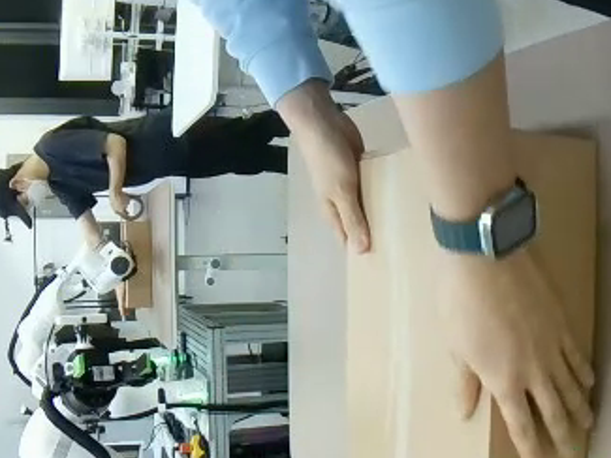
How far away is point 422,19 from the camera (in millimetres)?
369

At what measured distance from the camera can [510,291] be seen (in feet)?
1.43

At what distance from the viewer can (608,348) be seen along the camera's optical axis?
0.50m

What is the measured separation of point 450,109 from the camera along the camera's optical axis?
1.294 feet

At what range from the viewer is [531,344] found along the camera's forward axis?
0.44m

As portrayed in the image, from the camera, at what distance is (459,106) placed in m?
0.39

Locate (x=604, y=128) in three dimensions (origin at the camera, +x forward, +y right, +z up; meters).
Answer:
(0.497, 0.231, 0.082)

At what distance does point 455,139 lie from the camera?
0.40m

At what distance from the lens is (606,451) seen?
1.619 ft

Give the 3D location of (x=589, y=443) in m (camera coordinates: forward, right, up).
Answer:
(0.517, 0.237, -0.176)

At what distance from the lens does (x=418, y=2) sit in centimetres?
36.4
